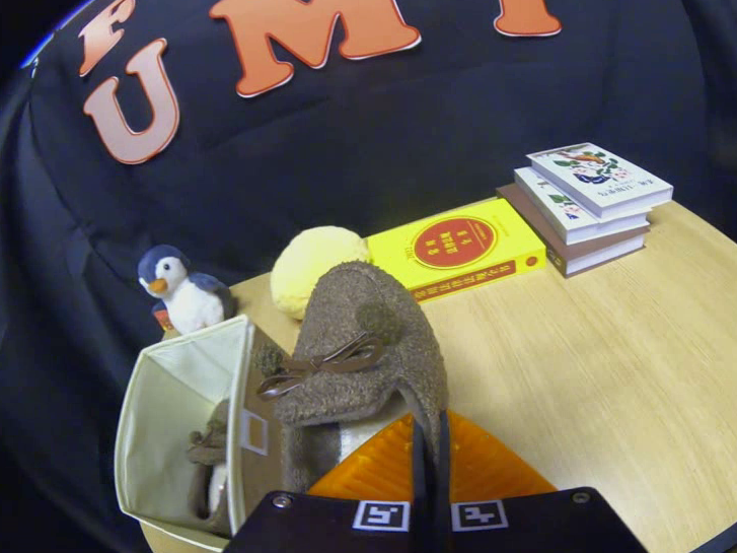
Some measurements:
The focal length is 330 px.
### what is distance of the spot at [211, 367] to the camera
approx. 14.6 inches

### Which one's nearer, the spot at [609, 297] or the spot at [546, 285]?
the spot at [609, 297]

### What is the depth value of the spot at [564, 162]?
approx. 19.6 inches

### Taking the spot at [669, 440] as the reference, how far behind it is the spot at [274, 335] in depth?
approx. 14.7 inches

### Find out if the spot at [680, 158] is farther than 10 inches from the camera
yes

